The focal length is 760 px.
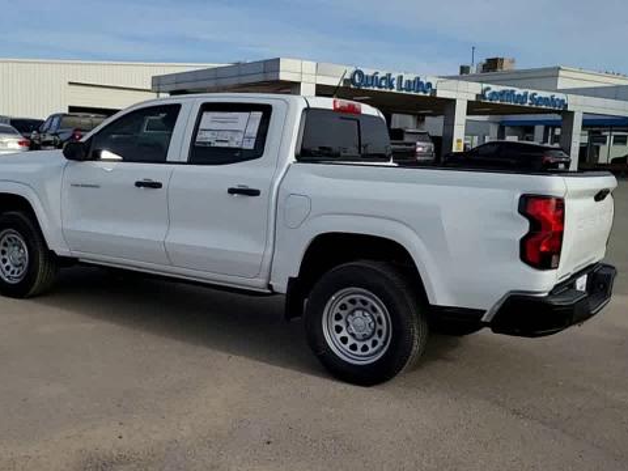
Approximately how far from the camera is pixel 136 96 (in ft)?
182

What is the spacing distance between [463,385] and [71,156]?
144 inches

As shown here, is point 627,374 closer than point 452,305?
No

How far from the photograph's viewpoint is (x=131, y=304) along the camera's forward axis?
6.89m

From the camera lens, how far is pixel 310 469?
12.1 feet

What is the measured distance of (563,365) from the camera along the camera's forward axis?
18.4ft

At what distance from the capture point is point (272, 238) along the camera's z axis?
521 cm

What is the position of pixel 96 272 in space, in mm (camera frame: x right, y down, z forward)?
(-2401, 411, 8265)

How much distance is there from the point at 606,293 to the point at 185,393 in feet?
9.46

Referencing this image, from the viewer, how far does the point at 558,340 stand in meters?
6.29

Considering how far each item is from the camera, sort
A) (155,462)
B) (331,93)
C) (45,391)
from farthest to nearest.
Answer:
1. (331,93)
2. (45,391)
3. (155,462)

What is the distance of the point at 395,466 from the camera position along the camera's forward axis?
3.76 meters

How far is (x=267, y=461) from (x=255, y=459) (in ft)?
0.20

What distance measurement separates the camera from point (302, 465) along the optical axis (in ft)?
12.2

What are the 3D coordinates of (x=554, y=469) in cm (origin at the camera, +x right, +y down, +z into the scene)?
(120, 117, 382)

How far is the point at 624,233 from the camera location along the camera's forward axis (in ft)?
45.6

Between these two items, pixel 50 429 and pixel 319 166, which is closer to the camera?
pixel 50 429

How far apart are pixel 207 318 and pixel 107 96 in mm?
50618

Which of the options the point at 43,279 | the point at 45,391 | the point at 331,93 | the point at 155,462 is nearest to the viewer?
the point at 155,462

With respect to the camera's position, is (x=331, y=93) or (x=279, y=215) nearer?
(x=279, y=215)

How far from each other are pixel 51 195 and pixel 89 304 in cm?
105

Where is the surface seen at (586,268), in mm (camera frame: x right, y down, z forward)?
(1820, 223, 5110)

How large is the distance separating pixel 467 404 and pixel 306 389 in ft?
3.29
